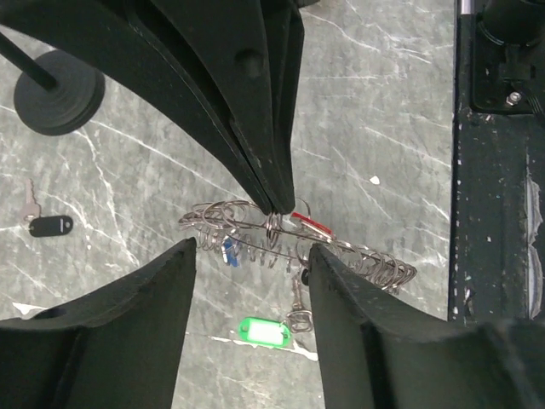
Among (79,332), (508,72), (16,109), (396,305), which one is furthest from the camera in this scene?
(16,109)

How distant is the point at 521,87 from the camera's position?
362 mm

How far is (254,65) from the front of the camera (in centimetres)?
9.9

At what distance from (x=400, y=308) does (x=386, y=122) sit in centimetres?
33.1

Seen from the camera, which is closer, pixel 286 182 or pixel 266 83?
pixel 266 83

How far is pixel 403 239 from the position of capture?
352mm

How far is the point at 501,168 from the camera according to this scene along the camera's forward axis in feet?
1.169

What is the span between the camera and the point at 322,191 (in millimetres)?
373

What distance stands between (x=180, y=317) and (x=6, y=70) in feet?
1.645

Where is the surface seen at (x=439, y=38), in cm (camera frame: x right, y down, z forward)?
(18.3, -18.1, 40.2)

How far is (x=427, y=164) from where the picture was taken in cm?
36.8

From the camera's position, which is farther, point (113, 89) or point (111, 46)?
point (113, 89)

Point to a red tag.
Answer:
[306,220]

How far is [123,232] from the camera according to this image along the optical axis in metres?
0.385

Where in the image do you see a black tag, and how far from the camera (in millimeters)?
[47,225], 392 millimeters

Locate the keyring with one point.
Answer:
(358, 263)

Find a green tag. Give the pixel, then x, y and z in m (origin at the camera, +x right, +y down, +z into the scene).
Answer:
(262,331), at (-0.009, 0.118, 0.342)

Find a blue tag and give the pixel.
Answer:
(228, 249)

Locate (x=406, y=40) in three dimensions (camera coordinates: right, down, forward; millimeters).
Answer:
(148, -181, 406)

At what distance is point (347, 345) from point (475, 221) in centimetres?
31.9

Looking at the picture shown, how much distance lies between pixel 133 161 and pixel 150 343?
1.141ft

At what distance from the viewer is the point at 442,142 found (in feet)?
1.220
